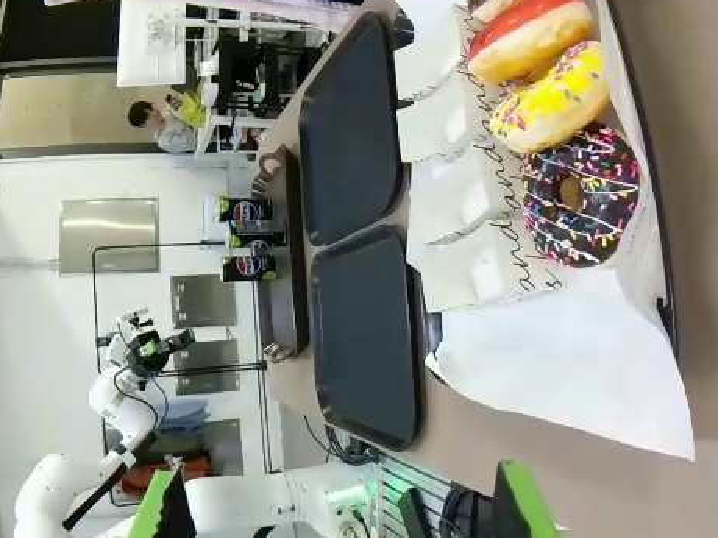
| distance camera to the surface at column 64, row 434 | 3154 mm. |
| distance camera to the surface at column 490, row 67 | 361 mm. |
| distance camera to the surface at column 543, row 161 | 342 mm. |
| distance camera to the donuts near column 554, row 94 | 309 mm. |
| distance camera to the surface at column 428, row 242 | 498 mm. |
